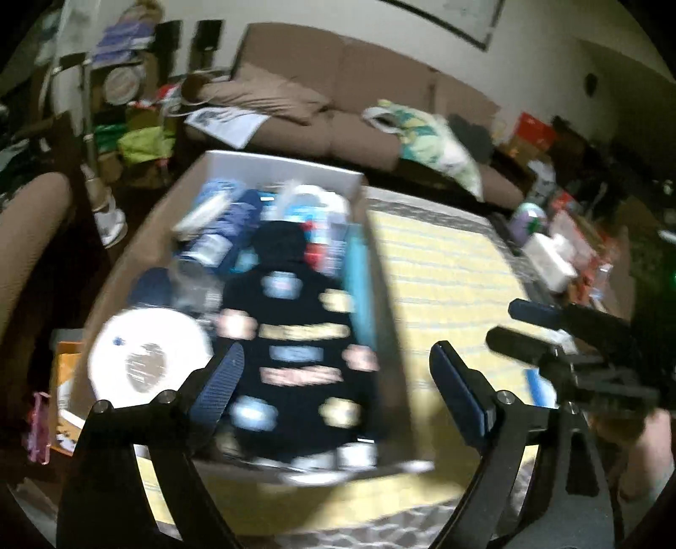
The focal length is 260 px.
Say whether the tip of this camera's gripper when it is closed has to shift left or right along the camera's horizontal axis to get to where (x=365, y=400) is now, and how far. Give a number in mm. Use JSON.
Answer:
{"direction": "right", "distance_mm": 22}

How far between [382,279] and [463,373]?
0.596 feet

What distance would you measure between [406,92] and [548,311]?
5.334ft

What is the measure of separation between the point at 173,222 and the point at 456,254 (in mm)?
522

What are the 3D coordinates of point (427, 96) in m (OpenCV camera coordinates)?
(0.584, -1.123, 1.311)

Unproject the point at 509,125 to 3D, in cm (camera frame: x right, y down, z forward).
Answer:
(151.6, -128.1, 163.4)

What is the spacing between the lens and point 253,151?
0.910 m

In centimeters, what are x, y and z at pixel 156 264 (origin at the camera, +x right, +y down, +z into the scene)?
(-19.0, -0.8, 23.0)

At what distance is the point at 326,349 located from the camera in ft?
0.607

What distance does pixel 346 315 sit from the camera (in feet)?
0.682

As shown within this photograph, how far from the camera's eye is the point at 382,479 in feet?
0.649

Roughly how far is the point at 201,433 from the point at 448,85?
189.8 centimetres

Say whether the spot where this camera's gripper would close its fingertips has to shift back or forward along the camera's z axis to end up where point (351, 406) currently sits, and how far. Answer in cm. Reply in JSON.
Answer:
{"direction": "forward", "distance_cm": 3.4}

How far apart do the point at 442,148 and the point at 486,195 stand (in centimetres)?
45.1

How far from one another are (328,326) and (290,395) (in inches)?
2.40

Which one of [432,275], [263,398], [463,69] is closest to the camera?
[263,398]

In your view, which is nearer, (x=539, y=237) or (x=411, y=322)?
(x=411, y=322)

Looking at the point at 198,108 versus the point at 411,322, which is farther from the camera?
the point at 198,108

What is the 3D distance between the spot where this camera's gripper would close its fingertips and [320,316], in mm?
68

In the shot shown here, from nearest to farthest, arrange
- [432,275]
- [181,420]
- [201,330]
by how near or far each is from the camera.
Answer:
[181,420], [201,330], [432,275]

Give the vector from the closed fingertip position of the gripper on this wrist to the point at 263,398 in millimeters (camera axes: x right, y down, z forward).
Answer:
(-45, 44, 15)

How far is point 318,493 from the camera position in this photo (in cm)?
17.7

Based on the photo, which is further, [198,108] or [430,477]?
[198,108]

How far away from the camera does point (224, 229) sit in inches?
10.28

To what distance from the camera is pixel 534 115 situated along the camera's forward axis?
5.091 feet

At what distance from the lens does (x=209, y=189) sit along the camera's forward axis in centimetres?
34.7

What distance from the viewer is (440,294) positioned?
0.419 m
